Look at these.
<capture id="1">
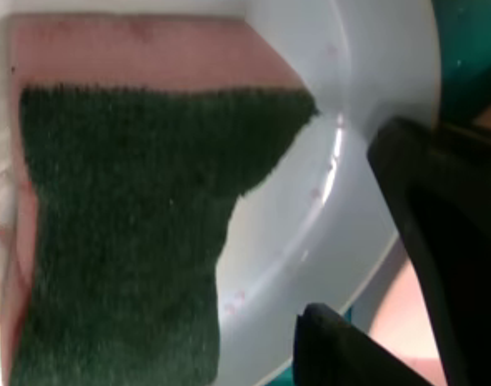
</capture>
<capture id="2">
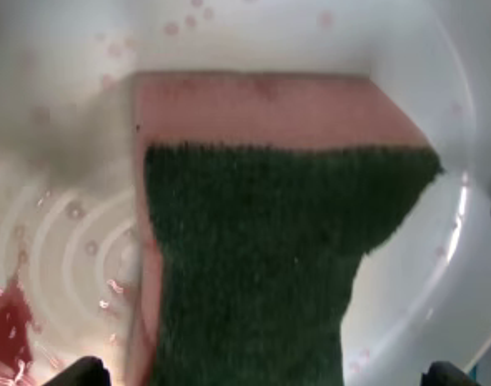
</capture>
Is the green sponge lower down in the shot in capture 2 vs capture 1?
yes

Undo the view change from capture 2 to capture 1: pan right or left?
left

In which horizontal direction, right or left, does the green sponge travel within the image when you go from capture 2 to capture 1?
left

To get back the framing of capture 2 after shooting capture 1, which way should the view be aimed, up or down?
up

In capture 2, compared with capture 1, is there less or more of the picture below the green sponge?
less

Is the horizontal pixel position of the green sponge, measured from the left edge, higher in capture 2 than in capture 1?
yes

